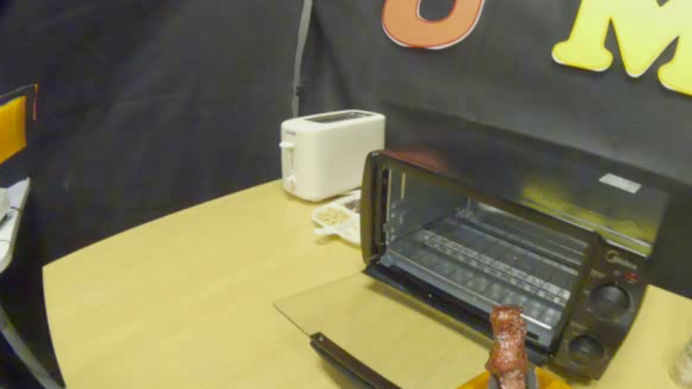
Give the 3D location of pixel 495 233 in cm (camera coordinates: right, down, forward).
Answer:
(23.6, 7.0, 57.1)

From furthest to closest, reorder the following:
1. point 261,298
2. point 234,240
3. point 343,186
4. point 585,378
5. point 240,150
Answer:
point 240,150
point 343,186
point 234,240
point 261,298
point 585,378

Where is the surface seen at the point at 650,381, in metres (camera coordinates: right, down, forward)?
(0.333, 0.256, 0.293)

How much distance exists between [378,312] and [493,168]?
0.843ft

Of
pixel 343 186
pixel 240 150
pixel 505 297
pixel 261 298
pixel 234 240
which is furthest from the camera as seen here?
pixel 240 150

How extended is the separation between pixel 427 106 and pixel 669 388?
2.525ft

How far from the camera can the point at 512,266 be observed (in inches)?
19.35

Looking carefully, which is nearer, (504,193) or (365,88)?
(504,193)

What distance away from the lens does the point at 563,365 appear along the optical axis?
32.4 cm

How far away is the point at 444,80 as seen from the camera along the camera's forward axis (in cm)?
79.3

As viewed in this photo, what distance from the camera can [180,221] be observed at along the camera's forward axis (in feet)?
2.597

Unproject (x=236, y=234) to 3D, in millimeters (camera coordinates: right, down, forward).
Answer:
(-217, 79, 725)

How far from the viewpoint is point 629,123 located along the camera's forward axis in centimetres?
52.9

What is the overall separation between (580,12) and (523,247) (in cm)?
51.2

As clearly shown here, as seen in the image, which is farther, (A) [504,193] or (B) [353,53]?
(B) [353,53]

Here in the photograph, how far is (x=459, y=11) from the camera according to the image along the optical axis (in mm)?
728

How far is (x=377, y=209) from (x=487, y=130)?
38.3 cm

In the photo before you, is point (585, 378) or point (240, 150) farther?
point (240, 150)

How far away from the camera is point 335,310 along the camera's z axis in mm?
493

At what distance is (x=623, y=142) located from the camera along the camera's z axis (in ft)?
1.786

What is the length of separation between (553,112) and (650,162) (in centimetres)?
21.6

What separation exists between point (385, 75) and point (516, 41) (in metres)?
0.342

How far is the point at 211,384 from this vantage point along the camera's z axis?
0.375 m
